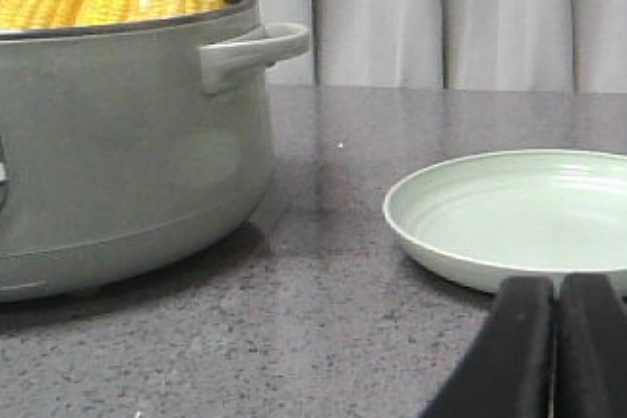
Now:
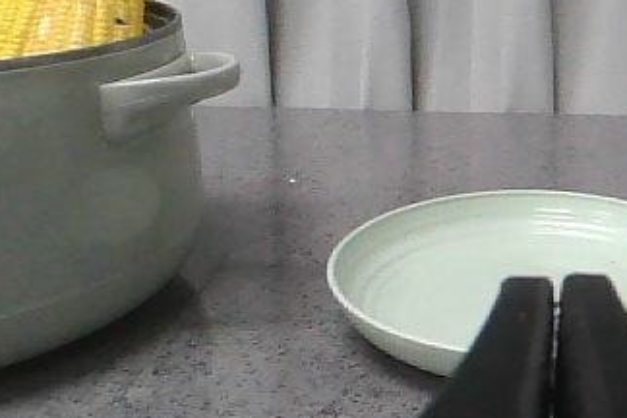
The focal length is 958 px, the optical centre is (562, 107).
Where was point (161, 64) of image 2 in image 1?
[242, 33]
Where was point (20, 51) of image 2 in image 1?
[123, 19]
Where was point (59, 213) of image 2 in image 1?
[167, 151]
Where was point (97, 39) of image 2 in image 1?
[189, 11]
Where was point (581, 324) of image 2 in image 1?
on the gripper
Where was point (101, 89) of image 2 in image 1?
[199, 50]
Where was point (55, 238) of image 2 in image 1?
[164, 172]
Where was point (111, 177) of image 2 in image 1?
[207, 123]
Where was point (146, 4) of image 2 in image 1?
out of view
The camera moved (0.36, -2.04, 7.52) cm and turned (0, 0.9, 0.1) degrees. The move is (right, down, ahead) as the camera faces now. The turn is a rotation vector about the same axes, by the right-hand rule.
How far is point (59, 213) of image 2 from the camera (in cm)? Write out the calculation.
Match in image 1: (167, 151)
Lens distortion: small
Without the rotation = (167, 151) rotated by (0, -0.9, -0.1) degrees = (149, 152)
Disparity in x = 149 - 59 = 90 px
Pixels from centre = 149 - 562 = -413 px
Depth = (focal length · move right - pixels from centre · move ahead) / disparity = (958 · 0.36 - (-413) · 7.52) / 90 = (344.88 - (-3105.76)) / 90 = 3450.64 / 90 = 38.3 cm
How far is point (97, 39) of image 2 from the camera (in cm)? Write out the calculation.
Match in image 1: (189, 11)
Lens distortion: small
Without the rotation = (189, 11) rotated by (0, -0.9, -0.1) degrees = (171, 11)
Disparity in x = 171 - 97 = 74 px
Pixels from centre = 171 - 562 = -391 px
Depth = (focal length · move right - pixels from centre · move ahead) / disparity = (958 · 0.36 - (-391) · 7.52) / 74 = (344.88 - (-2940.32)) / 74 = 3285.2 / 74 = 44.4 cm
